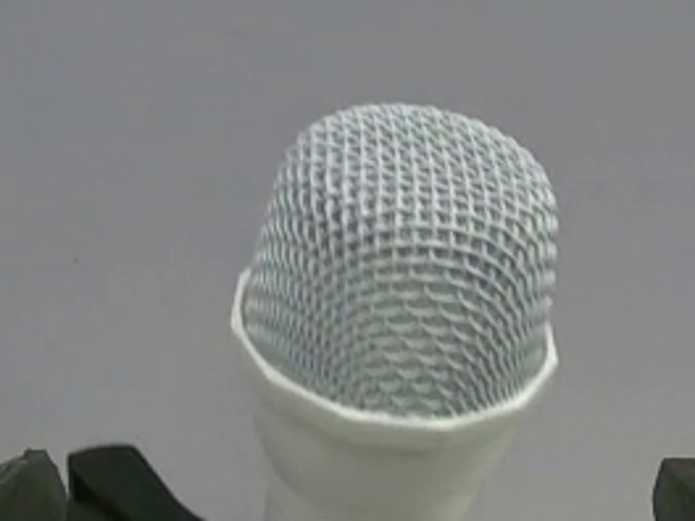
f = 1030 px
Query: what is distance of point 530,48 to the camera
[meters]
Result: It's roughly 0.27 m from the lens.
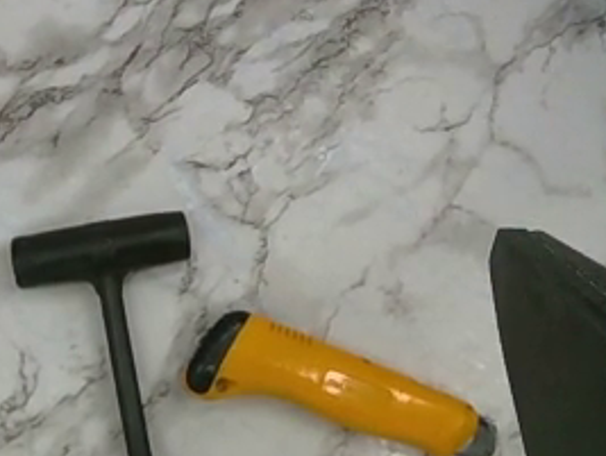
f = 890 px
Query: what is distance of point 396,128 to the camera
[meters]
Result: It's roughly 0.42 m from the lens.
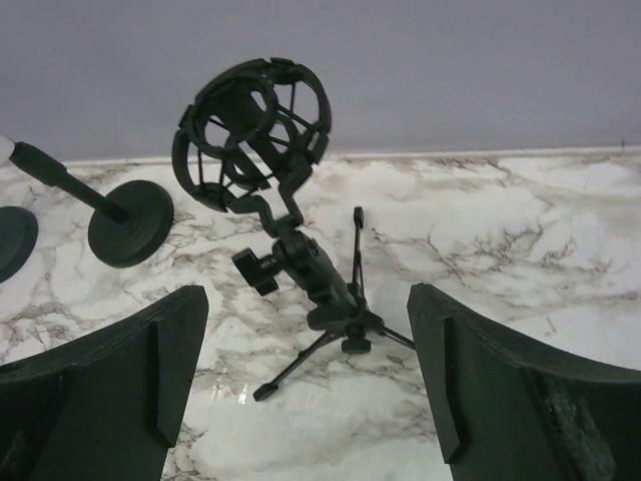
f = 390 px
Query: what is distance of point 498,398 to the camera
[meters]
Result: It's roughly 0.07 m from the lens.
